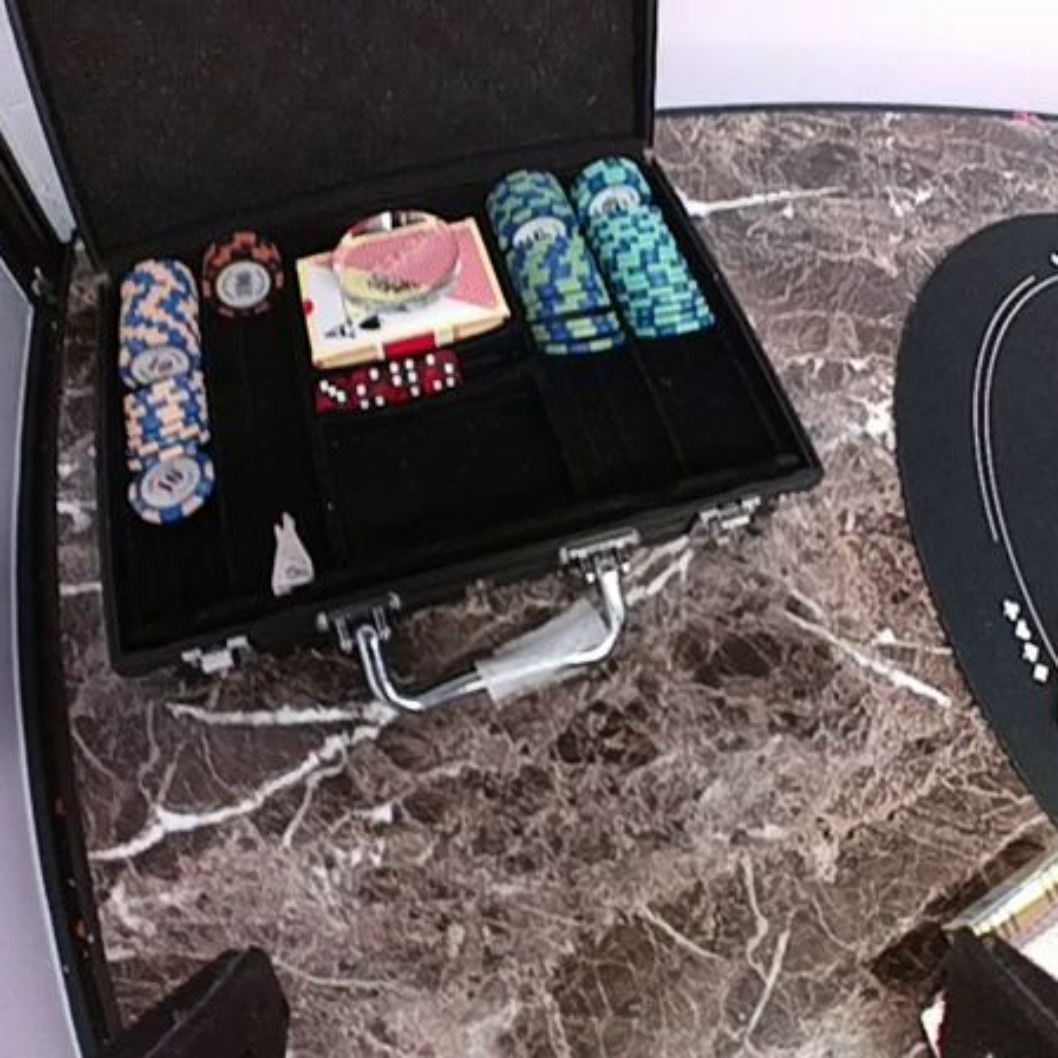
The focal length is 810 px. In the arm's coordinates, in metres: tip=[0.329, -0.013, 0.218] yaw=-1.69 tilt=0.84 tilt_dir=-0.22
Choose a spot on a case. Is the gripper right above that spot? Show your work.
Case: pixel (331, 98)
Spot straight below the gripper: (548, 938)
Gap right in the picture ~ -0.113 m
Gap up in the picture ~ 0.346 m
Picture right, in the arm's axes = (cos(yaw), sin(yaw)) = (cos(-1.69), sin(-1.69)) = (-0.119, -0.993)
Picture up, in the arm's axes = (-sin(yaw), cos(yaw)) = (0.993, -0.119)
Move = gap right * picture right + gap up * picture up = -0.113 * (-0.119, -0.993) + 0.346 * (0.993, -0.119) = (0.357, 0.071) m
New position = tip + move = (0.329, -0.013) + (0.357, 0.071) = (0.686, 0.058) m
Distance to move = sqrt(0.357**2 + 0.071**2) = 0.364 m
Lined up (within 0.02 m)? 0.364 >= 0.02, so no
